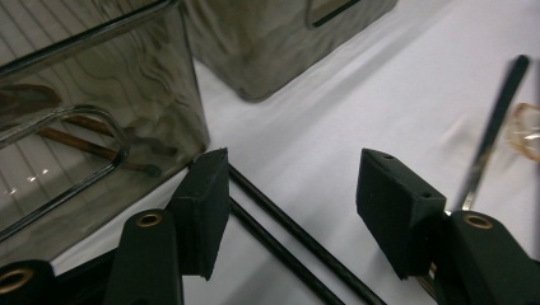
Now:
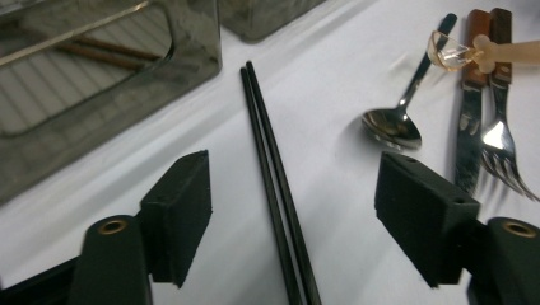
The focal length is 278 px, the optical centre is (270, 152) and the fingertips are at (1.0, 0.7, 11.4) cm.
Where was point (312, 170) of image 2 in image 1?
out of view
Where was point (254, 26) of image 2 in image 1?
[255, 83]
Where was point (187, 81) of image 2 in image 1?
[159, 174]
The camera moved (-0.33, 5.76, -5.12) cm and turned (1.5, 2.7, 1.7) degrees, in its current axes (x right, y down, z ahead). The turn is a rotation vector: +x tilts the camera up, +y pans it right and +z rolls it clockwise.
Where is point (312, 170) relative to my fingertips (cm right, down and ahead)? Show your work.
In image 1: out of view, so can't triangulate
Depth by eye ≈ 15.5 cm
Right of the camera = (x - centre x) * depth / focal length = (312 - 270) * 15.5 / 278 = 2.3 cm
Down from the camera = (y - centre y) * depth / focal length = (170 - 152) * 15.5 / 278 = 1.0 cm
Offset = (right, down, depth) - fingertips = (2.3, 1.0, 15.5) - (1.0, 0.7, 11.4) = (1.3, 0.3, 4.1) cm
Would closing now pinch that exact spot? no
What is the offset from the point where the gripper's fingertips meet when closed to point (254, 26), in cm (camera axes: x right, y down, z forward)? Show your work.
In image 1: (255, 83)
Lens distortion: small
Without the rotation = (255, 83) rotated by (-1.5, -2.7, -1.7) degrees = (240, 91)
Parallax in y = 91 - 26 = 65 px
Pixels from centre = 91 - 152 = -61 px
Depth = (focal length * move down - pixels from centre * move ahead) / parallax = (278 * 5.76 - (-61) * (-5.12)) / 65 = (1601.28 - 312.32) / 65 = 1288.96 / 65 = 19.8 cm
Right of the camera = (x - centre x) * depth / focal length = (254 - 270) * 19.8 / 278 = -1.1 cm
Down from the camera = (y - centre y) * depth / focal length = (26 - 152) * 19.8 / 278 = -9.0 cm
Offset = (right, down, depth) - fingertips = (-1.1, -9.0, 19.8) - (1.0, 0.7, 11.4) = (-2.1, -9.7, 8.4) cm
Would closing now pinch that exact spot? no
